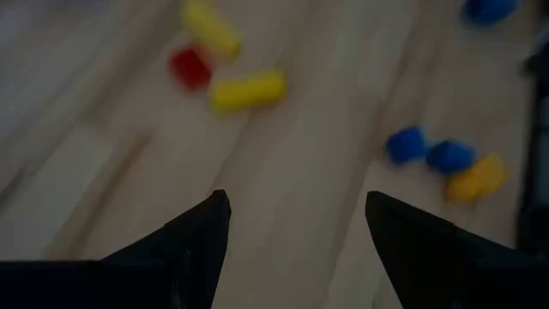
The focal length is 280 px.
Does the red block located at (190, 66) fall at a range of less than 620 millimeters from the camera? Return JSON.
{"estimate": true}
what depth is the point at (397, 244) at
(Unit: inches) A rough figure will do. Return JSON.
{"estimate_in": 3}
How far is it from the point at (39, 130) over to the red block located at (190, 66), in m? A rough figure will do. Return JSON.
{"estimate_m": 0.14}
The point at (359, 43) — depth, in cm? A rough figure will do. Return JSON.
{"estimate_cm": 35}
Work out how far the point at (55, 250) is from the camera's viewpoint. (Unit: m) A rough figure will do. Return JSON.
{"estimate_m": 0.22}
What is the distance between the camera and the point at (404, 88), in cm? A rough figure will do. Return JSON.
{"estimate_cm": 34}
